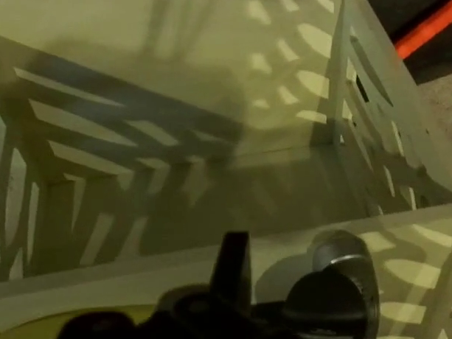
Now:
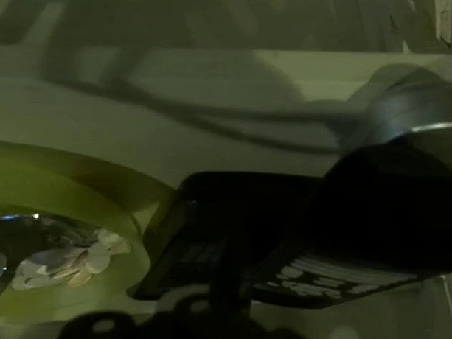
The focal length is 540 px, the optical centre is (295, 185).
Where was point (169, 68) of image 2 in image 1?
[214, 254]
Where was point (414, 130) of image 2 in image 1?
[332, 262]
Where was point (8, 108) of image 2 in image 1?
[143, 286]
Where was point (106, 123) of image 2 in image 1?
[187, 285]
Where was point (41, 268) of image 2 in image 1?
out of view
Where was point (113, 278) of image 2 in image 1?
out of view
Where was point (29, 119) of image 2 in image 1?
[152, 289]
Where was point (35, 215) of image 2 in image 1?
out of view
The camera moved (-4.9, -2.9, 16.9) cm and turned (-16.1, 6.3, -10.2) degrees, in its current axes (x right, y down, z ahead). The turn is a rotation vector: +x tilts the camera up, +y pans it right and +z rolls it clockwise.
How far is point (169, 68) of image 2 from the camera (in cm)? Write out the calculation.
Match in image 1: (214, 254)
Lens distortion: small
Without the rotation = (214, 254) rotated by (16.1, -6.3, 10.2) degrees = (153, 80)
Disparity in x = 153 - 169 = -16 px
Pixels from centre = 153 - 295 = -142 px
Depth = (focal length * move right - pixels from centre * move ahead) / disparity = (540 * (-4.9) - (-142) * 16.9) / (-16) = (-2646 - (-2399.8)) / (-16) = -246.2 / (-16) = 15.4 cm
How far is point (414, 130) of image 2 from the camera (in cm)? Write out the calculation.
Match in image 1: (332, 262)
Lens distortion: small
Without the rotation = (332, 262) rotated by (16.1, -6.3, 10.2) degrees = (272, 110)
Disparity in x = 272 - 414 = -142 px
Pixels from centre = 272 - 295 = -23 px
Depth = (focal length * move right - pixels from centre * move ahead) / disparity = (540 * (-4.9) - (-23) * 16.9) / (-142) = (-2646 - (-388.7)) / (-142) = -2257.3 / (-142) = 15.9 cm
